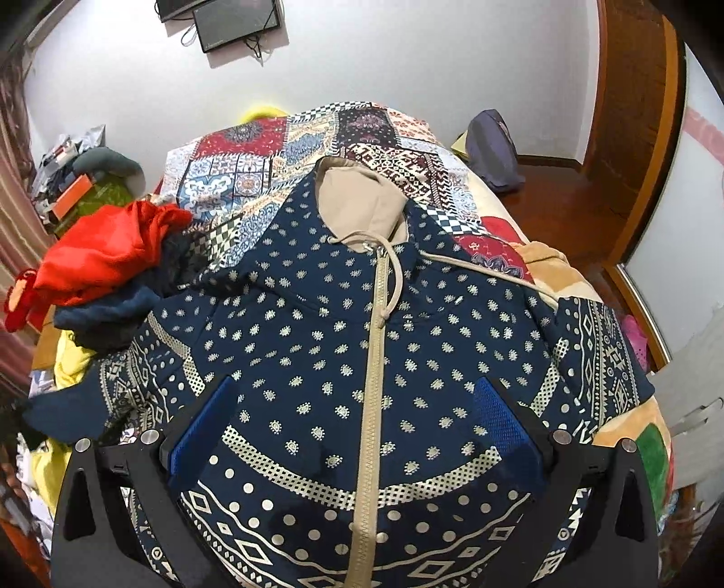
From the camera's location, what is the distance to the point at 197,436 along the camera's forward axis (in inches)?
2.83

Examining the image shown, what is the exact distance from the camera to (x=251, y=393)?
22.4cm

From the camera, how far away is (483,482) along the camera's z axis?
0.157 metres

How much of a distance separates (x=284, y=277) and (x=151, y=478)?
255 millimetres

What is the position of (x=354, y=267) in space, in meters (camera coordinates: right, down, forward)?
(0.002, -0.037, 0.316)

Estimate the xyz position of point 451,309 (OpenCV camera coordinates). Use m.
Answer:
(0.102, 0.010, 0.278)

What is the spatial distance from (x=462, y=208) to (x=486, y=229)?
6.5 cm

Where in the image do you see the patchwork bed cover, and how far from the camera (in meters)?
(254, 153), 0.599 meters

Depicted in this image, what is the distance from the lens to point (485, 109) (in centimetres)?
118.9

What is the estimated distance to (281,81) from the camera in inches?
41.07

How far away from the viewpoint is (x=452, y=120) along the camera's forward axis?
1263 millimetres

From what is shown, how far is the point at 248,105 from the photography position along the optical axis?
1.115 m

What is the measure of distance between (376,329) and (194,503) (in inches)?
8.92

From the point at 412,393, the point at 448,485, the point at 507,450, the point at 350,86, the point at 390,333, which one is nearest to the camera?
the point at 507,450

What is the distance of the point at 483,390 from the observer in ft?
0.333

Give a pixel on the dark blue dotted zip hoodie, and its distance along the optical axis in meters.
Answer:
(326, 326), 0.278 meters

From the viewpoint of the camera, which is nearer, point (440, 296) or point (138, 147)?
point (440, 296)

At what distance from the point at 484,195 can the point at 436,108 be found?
3.611 ft

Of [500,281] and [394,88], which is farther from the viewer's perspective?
[394,88]
